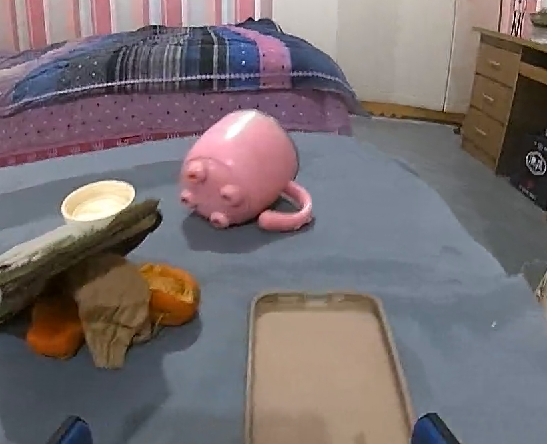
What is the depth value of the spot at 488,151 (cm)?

approximately 197.2 centimeters

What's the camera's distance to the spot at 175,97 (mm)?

approximately 1099 millimeters

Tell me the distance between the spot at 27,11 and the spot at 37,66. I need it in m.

approximately 1.911 meters

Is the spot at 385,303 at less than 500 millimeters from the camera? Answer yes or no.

yes

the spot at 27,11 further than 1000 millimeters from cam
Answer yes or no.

yes

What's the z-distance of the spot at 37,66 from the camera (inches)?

approximately 48.3 inches

